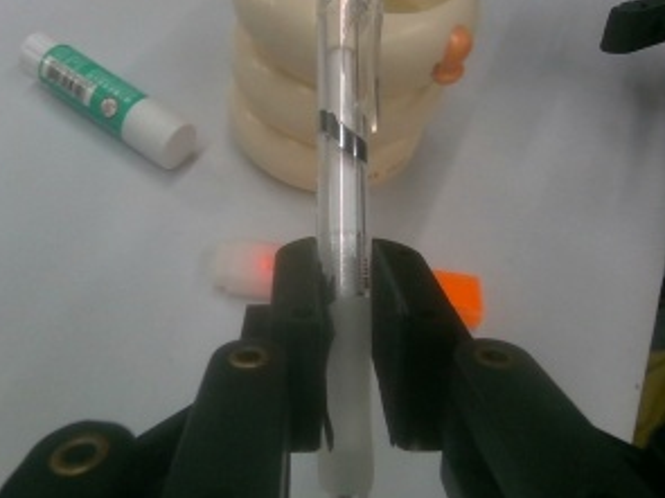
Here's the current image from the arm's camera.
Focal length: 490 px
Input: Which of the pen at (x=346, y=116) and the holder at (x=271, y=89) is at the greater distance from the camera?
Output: The holder
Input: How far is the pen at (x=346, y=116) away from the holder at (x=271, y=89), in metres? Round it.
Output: Roughly 0.12 metres
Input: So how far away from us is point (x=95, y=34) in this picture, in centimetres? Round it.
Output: Roughly 28 centimetres
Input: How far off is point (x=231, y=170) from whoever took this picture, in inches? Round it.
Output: Roughly 10 inches
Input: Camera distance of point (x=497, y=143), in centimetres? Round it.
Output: Roughly 30 centimetres
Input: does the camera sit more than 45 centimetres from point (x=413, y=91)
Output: No
